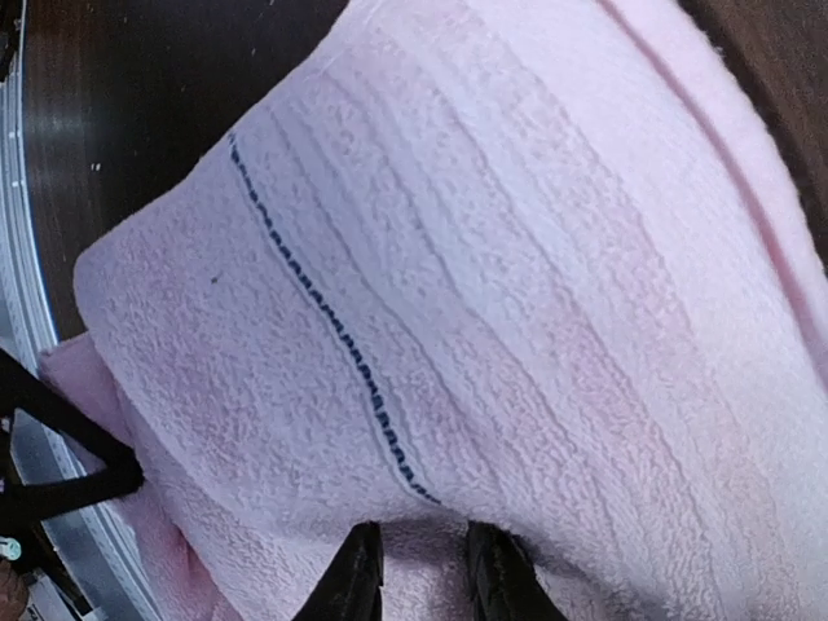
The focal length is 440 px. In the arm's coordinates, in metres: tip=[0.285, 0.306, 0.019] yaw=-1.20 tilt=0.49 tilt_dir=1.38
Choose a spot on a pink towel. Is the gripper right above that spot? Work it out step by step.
Pink towel: pixel (493, 274)
Going straight down, the gripper lands at: (427, 542)
Gap right in the picture ≈ 0.013 m
Gap up in the picture ≈ 0.060 m
Picture right, in the arm's axes = (cos(yaw), sin(yaw)) = (cos(-1.20), sin(-1.20)) = (0.362, -0.932)
Picture up, in the arm's axes = (-sin(yaw), cos(yaw)) = (0.932, 0.362)
Move = gap right · picture right + gap up · picture up = 0.013 · (0.362, -0.932) + 0.060 · (0.932, 0.362) = (0.061, 0.010) m
Goal = tip + move = (0.285, 0.306) + (0.061, 0.010) = (0.346, 0.316) m
Distance to move = √(0.061² + 0.010²) = 0.062 m
Lined up (within 0.02 m)? 0.062 ≥ 0.02, so no
